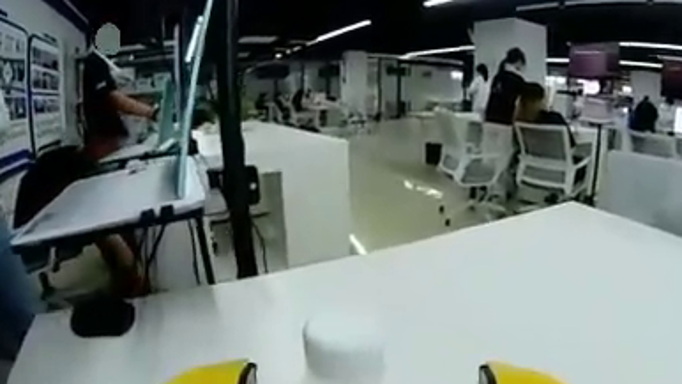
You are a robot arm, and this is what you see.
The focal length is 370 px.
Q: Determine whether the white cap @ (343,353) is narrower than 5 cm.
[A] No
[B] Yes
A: [B]
